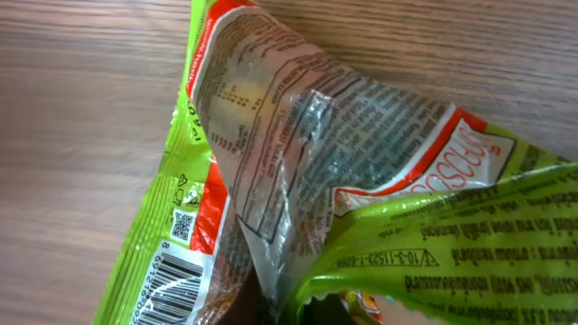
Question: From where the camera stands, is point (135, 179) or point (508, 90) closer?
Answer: Point (508, 90)

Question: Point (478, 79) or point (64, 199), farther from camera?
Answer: Point (64, 199)

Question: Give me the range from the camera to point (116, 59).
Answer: 165 millimetres

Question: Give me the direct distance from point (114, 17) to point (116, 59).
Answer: 22 millimetres

